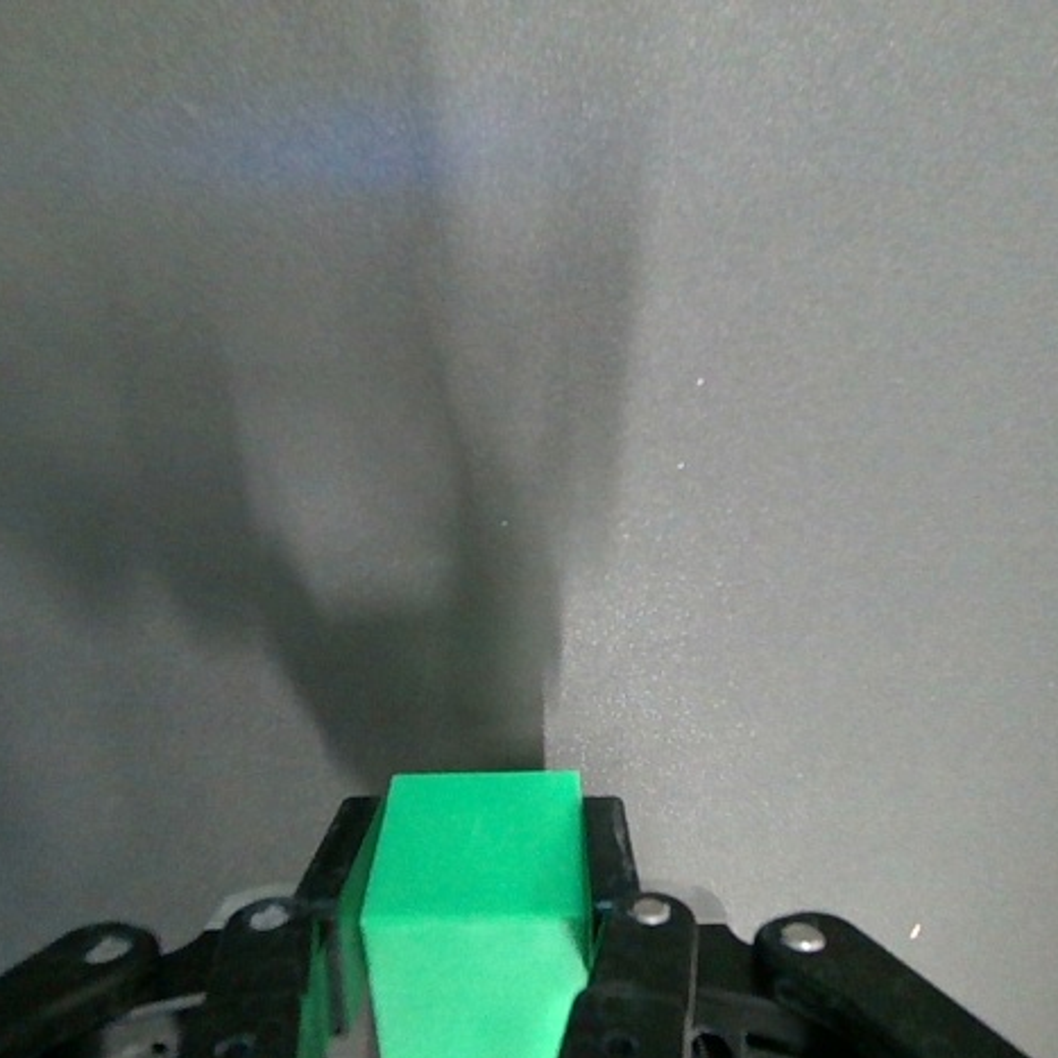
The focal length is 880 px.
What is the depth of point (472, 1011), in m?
0.134
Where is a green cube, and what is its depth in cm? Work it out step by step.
Pixel: (479, 911)
Edge pixels: (361, 922), (590, 922)
Size in the image = 590 - 361 = 229 px
Physical size ~ 3.3 cm
Distance = focal length * physical size / size in the image = 880 * 3.3 / 229 = 12.7 cm
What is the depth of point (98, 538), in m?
0.154
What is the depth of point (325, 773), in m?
0.180
